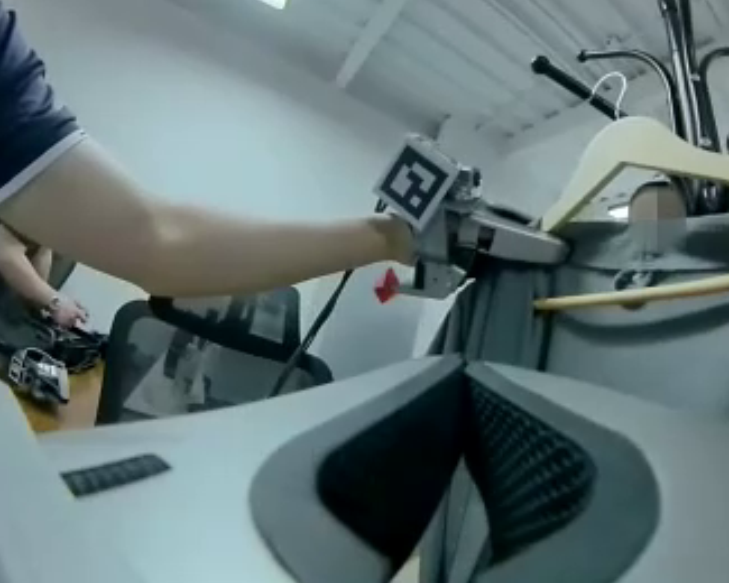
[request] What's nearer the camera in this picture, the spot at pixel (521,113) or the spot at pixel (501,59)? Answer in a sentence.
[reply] It's the spot at pixel (501,59).
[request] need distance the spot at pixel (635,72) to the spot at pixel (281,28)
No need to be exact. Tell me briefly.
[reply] 2.5 metres or so.
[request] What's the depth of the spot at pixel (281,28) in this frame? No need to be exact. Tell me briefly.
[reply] Roughly 2.0 metres from the viewpoint.
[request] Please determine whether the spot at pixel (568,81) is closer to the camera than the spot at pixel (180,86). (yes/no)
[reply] yes
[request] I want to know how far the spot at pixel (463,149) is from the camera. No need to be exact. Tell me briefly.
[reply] Roughly 2.5 metres from the viewpoint.
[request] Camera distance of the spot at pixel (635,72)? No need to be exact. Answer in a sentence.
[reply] The camera is 1.3 metres from the spot at pixel (635,72).
